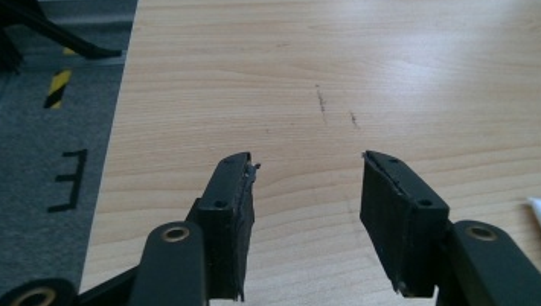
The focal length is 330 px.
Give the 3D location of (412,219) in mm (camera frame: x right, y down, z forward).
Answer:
(32, 15, 73)

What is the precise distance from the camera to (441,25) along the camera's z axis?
321mm

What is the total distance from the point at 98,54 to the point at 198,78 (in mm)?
1210

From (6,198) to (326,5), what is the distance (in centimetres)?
104.3

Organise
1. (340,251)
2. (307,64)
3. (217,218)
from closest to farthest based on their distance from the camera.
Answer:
(217,218) < (340,251) < (307,64)

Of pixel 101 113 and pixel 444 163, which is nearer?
pixel 444 163

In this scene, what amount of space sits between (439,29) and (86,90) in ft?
4.03

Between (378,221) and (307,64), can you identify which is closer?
(378,221)

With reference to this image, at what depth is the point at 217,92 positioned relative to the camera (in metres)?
0.26

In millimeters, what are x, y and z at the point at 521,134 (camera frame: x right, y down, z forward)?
(181, -13, 235)

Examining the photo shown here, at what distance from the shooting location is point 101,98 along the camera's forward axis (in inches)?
46.73

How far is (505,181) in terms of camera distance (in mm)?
209

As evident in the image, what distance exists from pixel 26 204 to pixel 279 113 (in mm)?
989

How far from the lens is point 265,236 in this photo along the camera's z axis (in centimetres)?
18.4

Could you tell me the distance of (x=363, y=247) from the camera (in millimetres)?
181

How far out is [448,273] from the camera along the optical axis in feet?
0.23

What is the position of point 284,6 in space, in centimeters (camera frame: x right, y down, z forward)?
(1.4, -14.6, 33.3)

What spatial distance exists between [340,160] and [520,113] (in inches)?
5.97

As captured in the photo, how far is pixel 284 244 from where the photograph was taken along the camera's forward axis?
0.596ft

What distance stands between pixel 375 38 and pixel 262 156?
0.17 m

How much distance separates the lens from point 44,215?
908 mm

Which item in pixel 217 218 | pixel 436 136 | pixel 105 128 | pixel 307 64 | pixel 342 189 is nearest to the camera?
pixel 217 218

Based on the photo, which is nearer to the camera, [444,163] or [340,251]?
[340,251]
